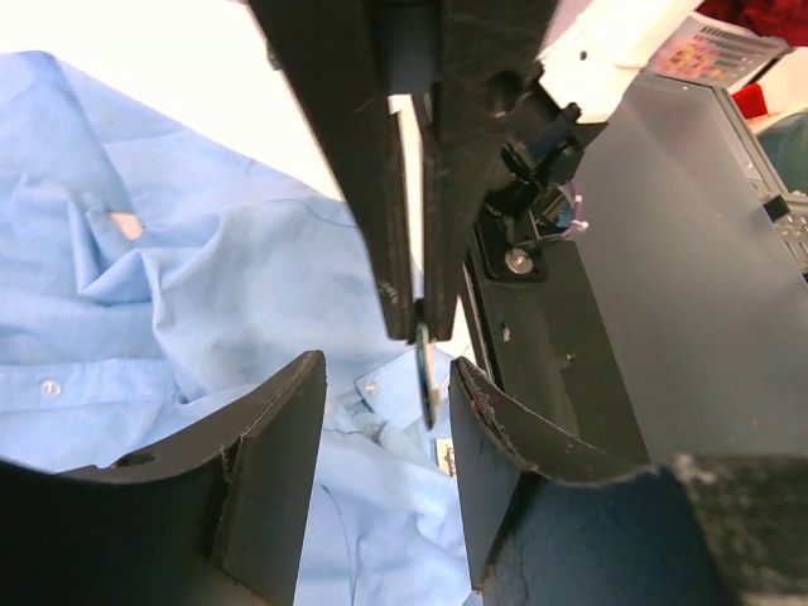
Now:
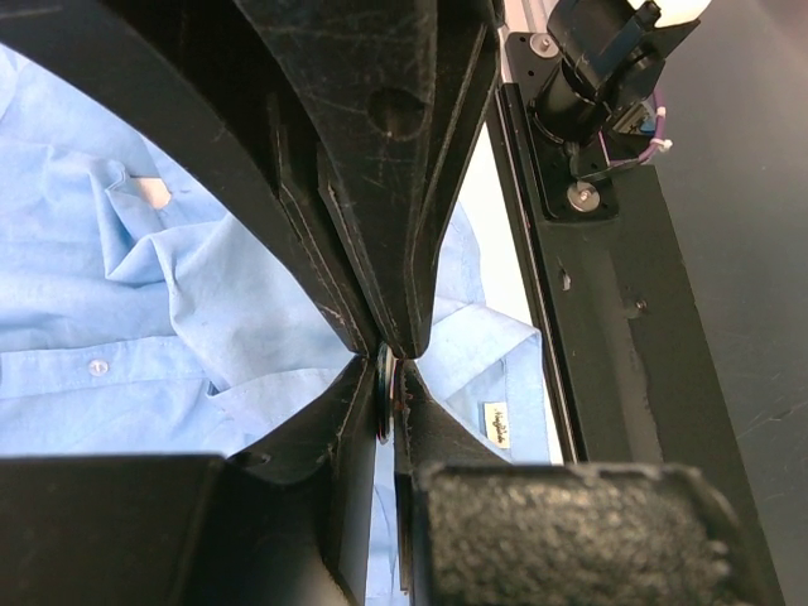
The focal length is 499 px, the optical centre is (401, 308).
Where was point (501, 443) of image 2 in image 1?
[453, 477]
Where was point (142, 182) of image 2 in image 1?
[113, 216]
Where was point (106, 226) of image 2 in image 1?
[81, 247]
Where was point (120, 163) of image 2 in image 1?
[95, 196]
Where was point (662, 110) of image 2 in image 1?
[579, 197]
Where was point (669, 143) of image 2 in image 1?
[586, 224]
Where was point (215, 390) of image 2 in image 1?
[186, 400]
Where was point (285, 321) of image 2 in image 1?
[261, 339]
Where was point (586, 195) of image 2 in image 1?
[521, 260]
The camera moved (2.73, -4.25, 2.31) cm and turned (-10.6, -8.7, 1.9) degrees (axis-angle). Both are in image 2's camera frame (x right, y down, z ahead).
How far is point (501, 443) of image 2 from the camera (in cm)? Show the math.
Match in image 1: (453, 477)
Lens distortion: small
Without the rotation = (453, 477) rotated by (10.6, 8.7, -1.9) degrees = (532, 379)
Parallax in y = 379 - 443 = -64 px
Pixels from centre = 379 - 308 = 71 px
Depth = (focal length * move down - pixels from centre * move ahead) / parallax = (499 * (-4.25) - 71 * 2.31) / (-64) = (-2120.75 - 164.01) / (-64) = -2284.76 / (-64) = 35.7 cm
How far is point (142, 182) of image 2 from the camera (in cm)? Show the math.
Match in image 1: (113, 216)
Lens distortion: small
Without the rotation = (113, 216) rotated by (10.6, 8.7, -1.9) degrees = (191, 135)
Parallax in x = 191 - 142 = 49 px
Pixels from centre = 191 - 401 = -210 px
Depth = (focal length * move right - pixels from centre * move ahead) / parallax = (499 * 2.73 - (-210) * 2.31) / 49 = (1362.27 - (-485.1)) / 49 = 1847.37 / 49 = 37.7 cm
